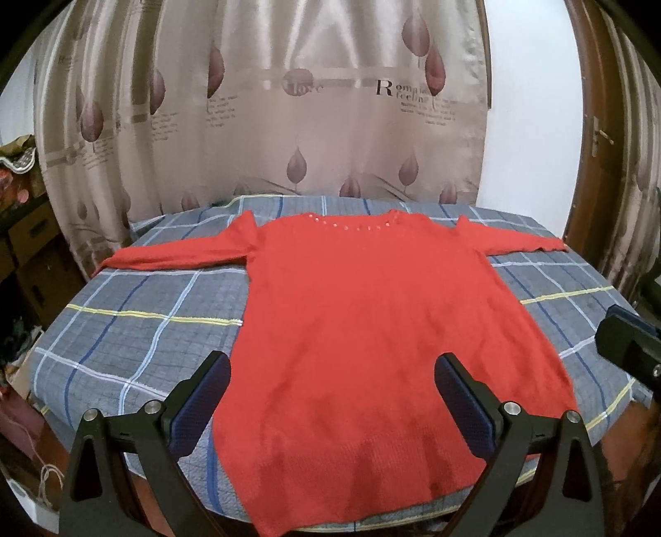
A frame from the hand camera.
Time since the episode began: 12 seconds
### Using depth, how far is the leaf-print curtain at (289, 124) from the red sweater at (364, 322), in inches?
About 20.4 inches.

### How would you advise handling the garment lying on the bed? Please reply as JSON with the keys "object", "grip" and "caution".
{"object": "long-sleeved knitted top", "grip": "gently pinch a fold of fabric at the hem or a sleeve", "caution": "avoid pulling hard on the knit or snagging the small decorations at the neckline"}

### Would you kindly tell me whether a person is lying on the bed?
No, nobody is lying on the bed.

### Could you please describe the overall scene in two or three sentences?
A long-sleeved garment in bright red is spread out flat on a bed with a blue-grey checked cover. Behind it hang shiny pale curtains printed with leaves and lettering, and a brown door stands to the right. Dark gripper jaws reach in from the lower part of the view.

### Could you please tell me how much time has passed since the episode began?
12 seconds

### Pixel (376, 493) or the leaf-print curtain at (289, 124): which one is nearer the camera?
Pixel (376, 493).

